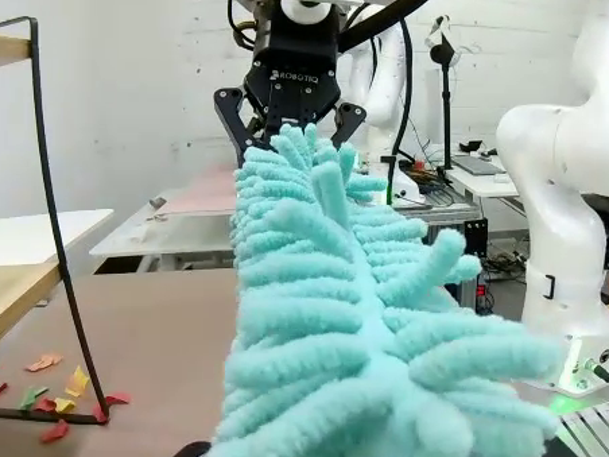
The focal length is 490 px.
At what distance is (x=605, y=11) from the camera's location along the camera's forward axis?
507 millimetres

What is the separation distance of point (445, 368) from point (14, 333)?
26.34 inches

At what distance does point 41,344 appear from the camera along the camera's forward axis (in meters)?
0.549

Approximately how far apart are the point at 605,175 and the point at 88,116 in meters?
3.046

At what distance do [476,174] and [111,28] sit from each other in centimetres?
248.4

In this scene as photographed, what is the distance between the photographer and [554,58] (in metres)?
3.028

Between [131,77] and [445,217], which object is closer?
[445,217]

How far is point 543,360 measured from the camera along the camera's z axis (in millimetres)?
72

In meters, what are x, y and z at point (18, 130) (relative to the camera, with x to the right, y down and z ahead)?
(-1.408, -0.499, 2.085)

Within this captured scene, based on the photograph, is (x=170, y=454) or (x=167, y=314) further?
(x=167, y=314)

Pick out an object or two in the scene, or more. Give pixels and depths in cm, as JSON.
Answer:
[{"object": "shelf leg", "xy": [80, 328], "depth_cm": 36.6}]

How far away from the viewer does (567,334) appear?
0.584 metres

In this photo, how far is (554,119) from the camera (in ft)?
1.839

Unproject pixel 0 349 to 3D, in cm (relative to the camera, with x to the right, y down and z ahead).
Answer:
(-39.8, 15.2, 53.6)

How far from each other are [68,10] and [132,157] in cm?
108.3

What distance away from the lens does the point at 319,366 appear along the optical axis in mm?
78

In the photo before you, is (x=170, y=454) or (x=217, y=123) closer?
(x=170, y=454)

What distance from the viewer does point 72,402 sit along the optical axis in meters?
0.429
